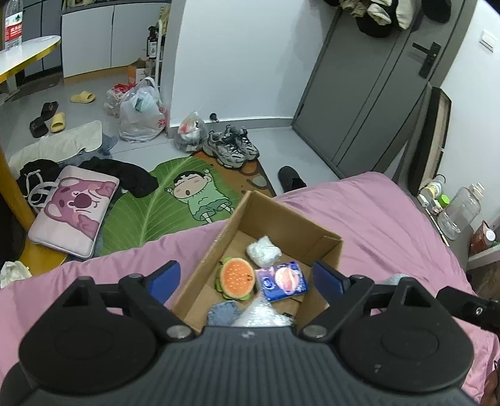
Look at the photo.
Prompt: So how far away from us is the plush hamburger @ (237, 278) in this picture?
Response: 30.1 centimeters

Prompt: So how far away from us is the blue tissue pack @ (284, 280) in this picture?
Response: 31.7 centimeters

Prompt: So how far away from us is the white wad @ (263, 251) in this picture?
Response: 33.4 centimeters

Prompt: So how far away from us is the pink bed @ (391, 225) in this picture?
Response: 48.2 centimeters

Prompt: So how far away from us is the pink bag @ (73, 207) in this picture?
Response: 68.1 centimeters

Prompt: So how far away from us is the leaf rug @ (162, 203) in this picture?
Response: 92.7 centimeters

